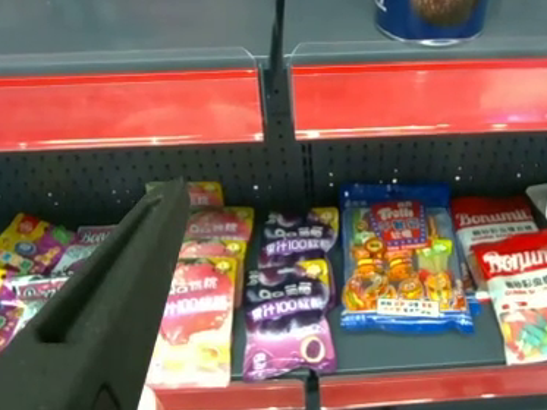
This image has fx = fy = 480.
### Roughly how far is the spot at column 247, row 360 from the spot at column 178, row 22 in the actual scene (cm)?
approximately 40.1 cm

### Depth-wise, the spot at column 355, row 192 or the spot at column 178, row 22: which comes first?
the spot at column 178, row 22

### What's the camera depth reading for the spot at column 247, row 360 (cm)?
approximately 57.0 cm

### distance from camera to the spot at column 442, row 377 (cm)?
approximately 53.9 cm

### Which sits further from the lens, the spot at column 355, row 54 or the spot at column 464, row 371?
the spot at column 464, row 371

